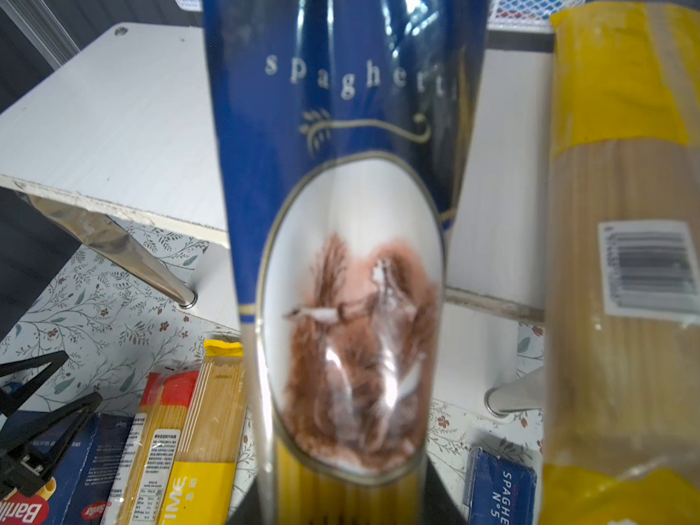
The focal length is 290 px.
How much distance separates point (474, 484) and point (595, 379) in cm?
34.1

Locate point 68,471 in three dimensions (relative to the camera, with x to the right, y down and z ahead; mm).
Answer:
(-341, 237, 358)

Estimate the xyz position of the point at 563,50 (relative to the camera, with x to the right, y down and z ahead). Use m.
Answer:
(0.138, -0.128, 0.187)

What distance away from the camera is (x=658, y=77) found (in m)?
0.149

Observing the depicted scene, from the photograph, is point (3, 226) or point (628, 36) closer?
point (628, 36)

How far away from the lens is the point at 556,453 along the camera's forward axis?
9.3 cm

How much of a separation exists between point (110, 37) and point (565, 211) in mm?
418

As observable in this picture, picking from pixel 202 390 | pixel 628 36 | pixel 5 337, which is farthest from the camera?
pixel 5 337

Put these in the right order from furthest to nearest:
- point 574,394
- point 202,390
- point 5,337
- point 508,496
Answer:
1. point 5,337
2. point 202,390
3. point 508,496
4. point 574,394

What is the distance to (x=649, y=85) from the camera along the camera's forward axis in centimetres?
14.7

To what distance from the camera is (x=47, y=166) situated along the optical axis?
0.202 m

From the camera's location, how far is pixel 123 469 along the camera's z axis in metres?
0.389

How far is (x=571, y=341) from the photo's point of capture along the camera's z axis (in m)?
0.103

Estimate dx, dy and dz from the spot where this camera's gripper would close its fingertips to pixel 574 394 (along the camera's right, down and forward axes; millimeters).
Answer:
(73, -9, 0)

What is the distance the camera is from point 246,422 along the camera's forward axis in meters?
0.435

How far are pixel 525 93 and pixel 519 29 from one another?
0.083 meters

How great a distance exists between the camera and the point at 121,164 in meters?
0.196

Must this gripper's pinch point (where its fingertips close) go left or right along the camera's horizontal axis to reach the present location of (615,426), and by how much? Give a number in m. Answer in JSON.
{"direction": "right", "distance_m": 0.077}

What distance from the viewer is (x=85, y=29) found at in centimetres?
52.6

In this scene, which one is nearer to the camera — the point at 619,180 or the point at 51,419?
the point at 619,180

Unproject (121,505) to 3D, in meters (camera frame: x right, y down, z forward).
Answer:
(-0.287, 0.286, 0.373)

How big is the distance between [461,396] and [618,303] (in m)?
0.309

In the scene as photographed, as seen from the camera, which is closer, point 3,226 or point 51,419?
point 51,419

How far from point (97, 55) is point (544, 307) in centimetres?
40.9

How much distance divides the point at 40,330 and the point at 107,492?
1.096 ft

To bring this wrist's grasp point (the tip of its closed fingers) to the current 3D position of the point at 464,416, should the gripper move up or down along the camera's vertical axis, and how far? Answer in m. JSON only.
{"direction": "down", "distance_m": 0.153}

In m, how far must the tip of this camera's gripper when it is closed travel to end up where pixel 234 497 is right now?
0.414
